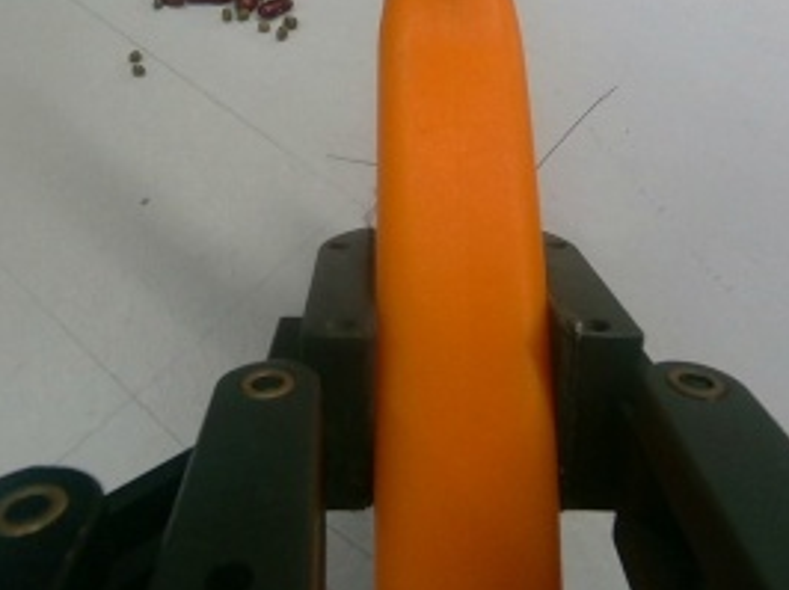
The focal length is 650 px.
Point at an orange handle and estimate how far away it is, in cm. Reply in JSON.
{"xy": [464, 143], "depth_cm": 9.4}
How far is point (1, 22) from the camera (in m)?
0.25
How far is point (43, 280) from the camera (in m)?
0.20
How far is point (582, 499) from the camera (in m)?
0.08
